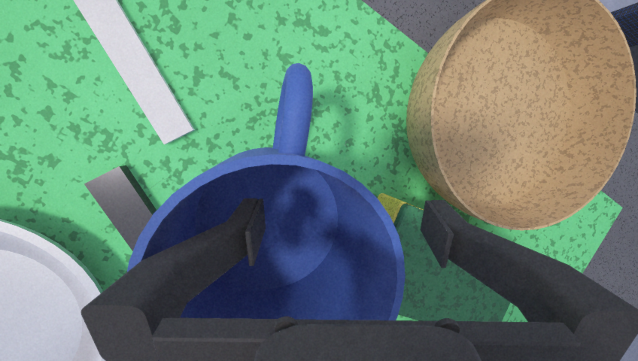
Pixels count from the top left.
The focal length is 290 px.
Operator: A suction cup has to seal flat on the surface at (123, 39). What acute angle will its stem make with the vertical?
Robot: around 0 degrees
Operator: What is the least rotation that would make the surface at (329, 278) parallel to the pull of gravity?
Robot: around 0 degrees
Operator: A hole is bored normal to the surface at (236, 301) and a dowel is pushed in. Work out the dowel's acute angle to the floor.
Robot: around 0 degrees
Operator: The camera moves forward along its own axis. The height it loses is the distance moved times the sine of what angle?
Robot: around 76 degrees
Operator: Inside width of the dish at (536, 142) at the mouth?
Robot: around 5.2 inches
